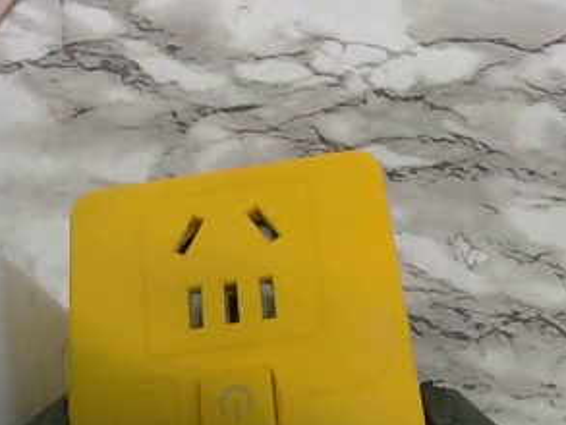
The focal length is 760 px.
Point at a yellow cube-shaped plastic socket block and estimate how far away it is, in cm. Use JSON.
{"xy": [244, 373], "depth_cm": 12.3}
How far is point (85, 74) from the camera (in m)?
0.250
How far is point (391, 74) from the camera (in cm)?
23.7
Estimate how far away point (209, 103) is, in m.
0.241
